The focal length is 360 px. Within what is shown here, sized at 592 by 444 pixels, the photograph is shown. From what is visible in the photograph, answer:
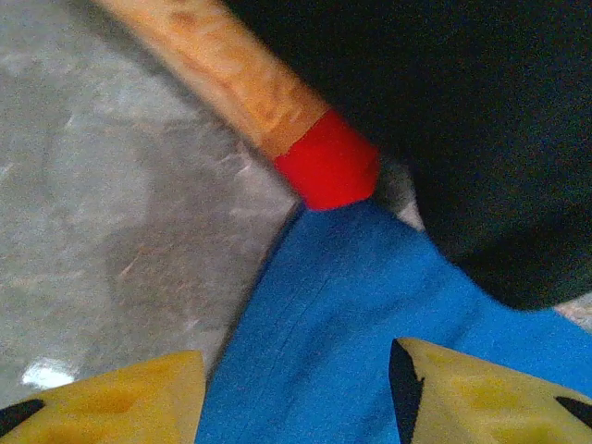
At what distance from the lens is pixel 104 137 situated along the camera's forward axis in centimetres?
9.9

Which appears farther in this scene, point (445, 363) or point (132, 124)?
point (132, 124)

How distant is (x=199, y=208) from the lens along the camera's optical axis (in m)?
0.11

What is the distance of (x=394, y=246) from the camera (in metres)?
0.13

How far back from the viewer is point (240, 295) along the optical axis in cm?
11.8

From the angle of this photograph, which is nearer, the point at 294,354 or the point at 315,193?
the point at 315,193

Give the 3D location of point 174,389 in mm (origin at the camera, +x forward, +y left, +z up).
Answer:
(74, 24, -34)

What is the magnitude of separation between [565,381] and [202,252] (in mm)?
170

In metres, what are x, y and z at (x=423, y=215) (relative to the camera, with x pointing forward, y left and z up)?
(0.082, -0.030, 0.002)

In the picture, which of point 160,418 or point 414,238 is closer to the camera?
point 160,418

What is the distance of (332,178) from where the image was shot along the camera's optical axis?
3.67 inches

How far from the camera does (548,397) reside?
0.201ft

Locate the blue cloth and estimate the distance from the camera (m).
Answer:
(342,314), 0.128 m

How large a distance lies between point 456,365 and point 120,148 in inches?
3.90

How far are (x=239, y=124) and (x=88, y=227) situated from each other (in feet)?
0.18

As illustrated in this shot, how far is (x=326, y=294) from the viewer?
125mm

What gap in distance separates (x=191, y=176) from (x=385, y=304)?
81 mm

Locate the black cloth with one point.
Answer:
(481,139)

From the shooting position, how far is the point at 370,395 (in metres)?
0.14
